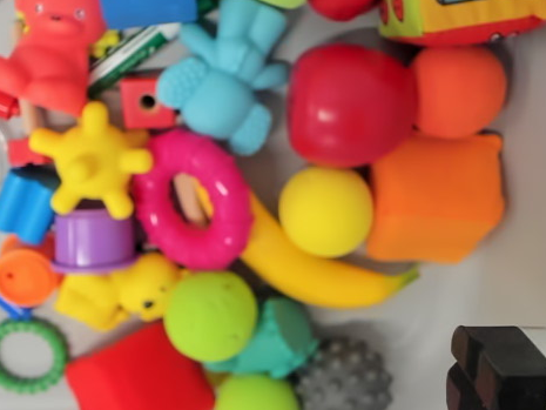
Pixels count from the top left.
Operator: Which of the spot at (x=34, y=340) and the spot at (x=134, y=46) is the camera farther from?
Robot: The spot at (x=34, y=340).
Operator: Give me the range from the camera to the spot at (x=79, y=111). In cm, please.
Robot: ~35.1 centimeters.
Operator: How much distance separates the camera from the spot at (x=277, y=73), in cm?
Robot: ~37.6 centimeters.
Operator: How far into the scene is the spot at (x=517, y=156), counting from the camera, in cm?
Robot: ~39.1 centimeters.
